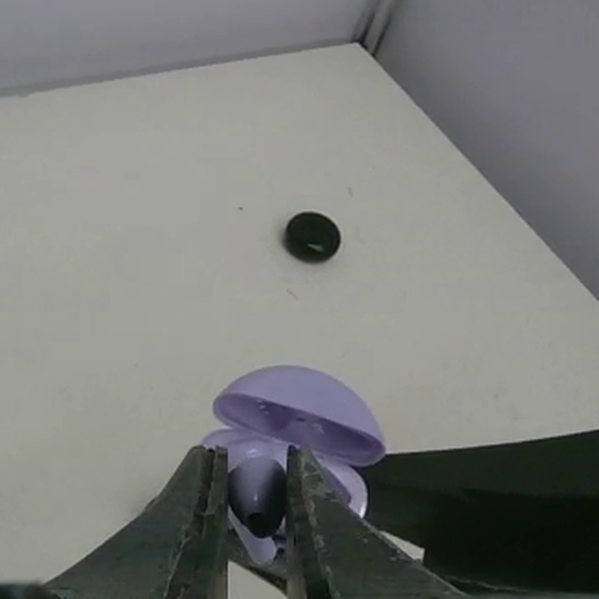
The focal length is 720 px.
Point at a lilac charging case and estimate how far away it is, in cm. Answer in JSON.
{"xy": [280, 406], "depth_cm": 18.6}
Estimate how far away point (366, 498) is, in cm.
21.9
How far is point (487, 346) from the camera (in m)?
0.621
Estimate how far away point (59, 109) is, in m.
0.648
